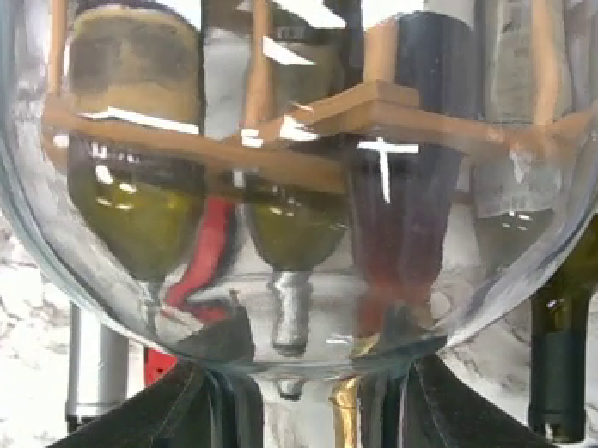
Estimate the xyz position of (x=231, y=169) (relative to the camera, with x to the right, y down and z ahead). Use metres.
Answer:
(-0.007, -0.006, 0.074)

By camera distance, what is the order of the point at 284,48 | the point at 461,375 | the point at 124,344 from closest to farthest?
the point at 284,48, the point at 124,344, the point at 461,375

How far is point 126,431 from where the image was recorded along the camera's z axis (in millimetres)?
88

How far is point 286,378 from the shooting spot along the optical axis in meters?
0.093

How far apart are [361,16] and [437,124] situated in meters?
0.014

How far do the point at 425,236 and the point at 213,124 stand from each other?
0.088ft

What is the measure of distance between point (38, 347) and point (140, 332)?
1.542 ft

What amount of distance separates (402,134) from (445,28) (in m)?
0.012

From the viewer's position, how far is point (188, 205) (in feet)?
0.251

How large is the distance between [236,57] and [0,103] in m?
0.033

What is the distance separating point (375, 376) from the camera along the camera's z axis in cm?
9.7

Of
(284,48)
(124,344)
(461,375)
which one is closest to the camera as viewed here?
(284,48)

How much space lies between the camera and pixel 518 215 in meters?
0.081

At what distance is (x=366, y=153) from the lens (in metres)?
0.072

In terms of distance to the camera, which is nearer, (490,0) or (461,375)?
(490,0)

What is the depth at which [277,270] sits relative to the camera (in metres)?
0.079

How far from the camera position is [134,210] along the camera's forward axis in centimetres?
7.8

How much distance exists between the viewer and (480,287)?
0.085 meters

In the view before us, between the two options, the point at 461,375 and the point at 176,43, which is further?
the point at 461,375

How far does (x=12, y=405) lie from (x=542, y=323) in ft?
1.303

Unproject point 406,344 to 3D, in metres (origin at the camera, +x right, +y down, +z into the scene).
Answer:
(0.014, 0.016, 0.088)

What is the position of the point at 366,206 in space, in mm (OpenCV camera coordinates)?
(8, -2, 74)
